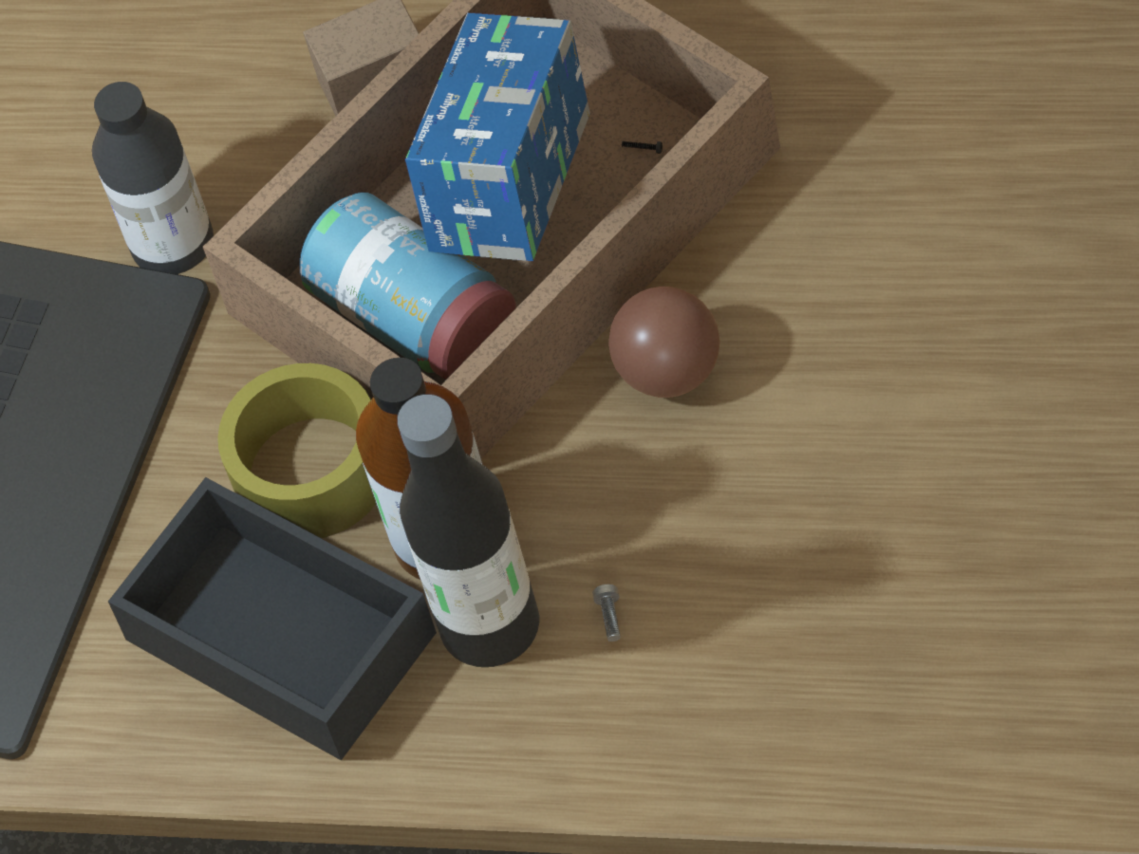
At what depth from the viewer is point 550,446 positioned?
2598mm

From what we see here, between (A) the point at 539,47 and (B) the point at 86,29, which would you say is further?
(B) the point at 86,29

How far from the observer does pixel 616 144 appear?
2.71 metres

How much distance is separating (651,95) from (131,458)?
0.41 metres

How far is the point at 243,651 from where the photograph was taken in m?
2.55

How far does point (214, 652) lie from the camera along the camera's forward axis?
250.0 cm

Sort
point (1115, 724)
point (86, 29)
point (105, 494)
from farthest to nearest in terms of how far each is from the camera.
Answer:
point (86, 29) > point (105, 494) > point (1115, 724)

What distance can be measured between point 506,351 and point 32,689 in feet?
1.13

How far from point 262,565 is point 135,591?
84 mm

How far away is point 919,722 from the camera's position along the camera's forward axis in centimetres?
246.6

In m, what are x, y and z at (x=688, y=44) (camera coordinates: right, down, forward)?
(0.073, -0.236, 2.649)

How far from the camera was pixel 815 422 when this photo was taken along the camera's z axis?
258.1cm

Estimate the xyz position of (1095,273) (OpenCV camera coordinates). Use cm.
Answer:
(31.9, -9.3, 260.9)

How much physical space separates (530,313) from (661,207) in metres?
0.11

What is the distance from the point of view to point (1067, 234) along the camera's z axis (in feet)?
8.62

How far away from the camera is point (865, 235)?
2.65 metres
